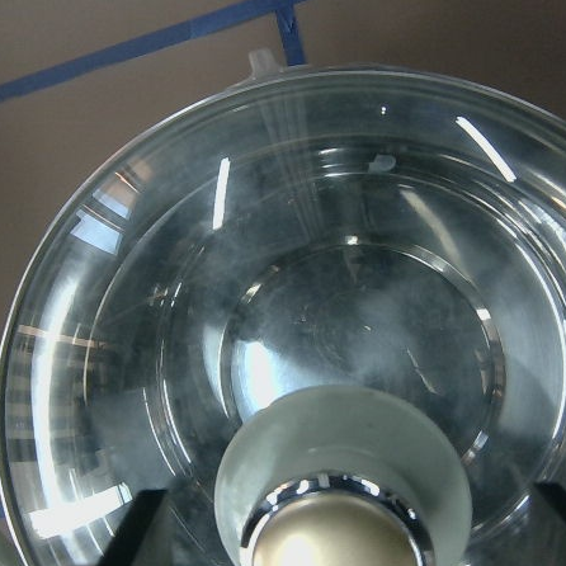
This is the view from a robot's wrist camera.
The knob: nearer than 5 centimetres to the end effector's fingertips?
Answer:
Yes.
